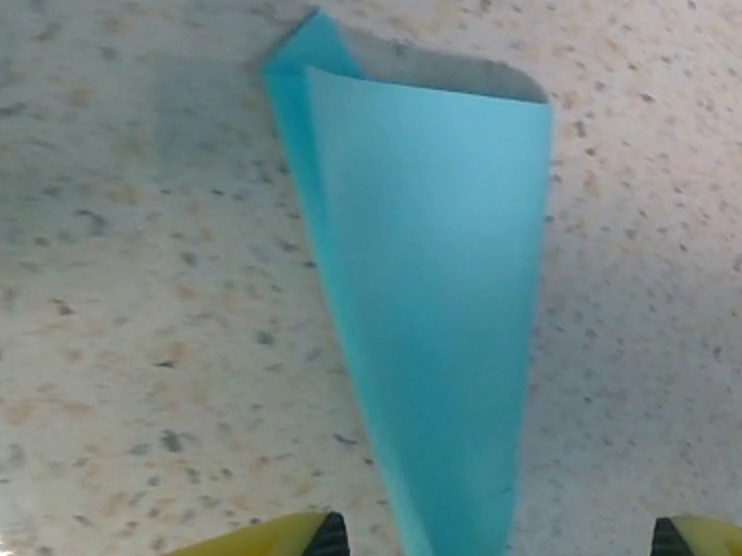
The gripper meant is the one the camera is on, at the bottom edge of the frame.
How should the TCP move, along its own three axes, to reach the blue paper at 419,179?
left by 1.9 centimeters, up by 1.1 centimeters, forward by 9.8 centimeters

